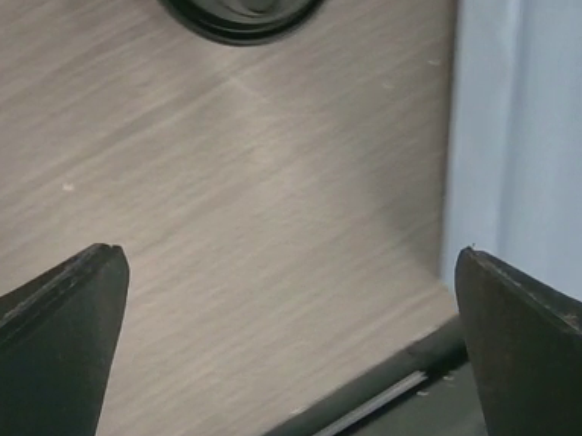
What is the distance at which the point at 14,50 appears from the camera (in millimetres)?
324

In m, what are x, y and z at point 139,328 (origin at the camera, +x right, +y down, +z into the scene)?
(-0.097, 0.070, 0.386)

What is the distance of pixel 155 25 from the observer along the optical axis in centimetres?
33.6

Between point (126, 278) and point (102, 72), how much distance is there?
0.220 m

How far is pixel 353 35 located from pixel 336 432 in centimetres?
28.5

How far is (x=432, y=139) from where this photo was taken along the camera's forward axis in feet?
1.290

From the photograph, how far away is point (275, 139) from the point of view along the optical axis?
370mm

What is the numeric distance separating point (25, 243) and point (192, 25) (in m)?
0.182

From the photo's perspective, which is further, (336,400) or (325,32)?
(336,400)

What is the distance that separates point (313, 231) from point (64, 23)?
194mm

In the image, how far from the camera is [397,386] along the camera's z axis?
0.449m

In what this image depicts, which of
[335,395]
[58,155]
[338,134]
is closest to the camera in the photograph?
[58,155]

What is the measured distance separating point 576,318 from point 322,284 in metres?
0.312

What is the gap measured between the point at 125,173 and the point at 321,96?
0.128 meters

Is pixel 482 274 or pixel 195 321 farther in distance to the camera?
pixel 195 321

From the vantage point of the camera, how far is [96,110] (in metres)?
0.342

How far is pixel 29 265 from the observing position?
36.0 cm

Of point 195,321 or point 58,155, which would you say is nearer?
point 58,155

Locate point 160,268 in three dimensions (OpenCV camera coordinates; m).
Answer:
(-0.082, 0.031, 0.378)

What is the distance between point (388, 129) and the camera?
1.261ft

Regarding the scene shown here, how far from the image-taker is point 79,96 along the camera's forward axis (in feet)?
1.110

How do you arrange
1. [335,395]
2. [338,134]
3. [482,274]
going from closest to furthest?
[482,274] < [338,134] < [335,395]

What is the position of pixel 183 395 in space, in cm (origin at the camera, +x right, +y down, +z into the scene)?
(-7.2, 11.8, 40.7)
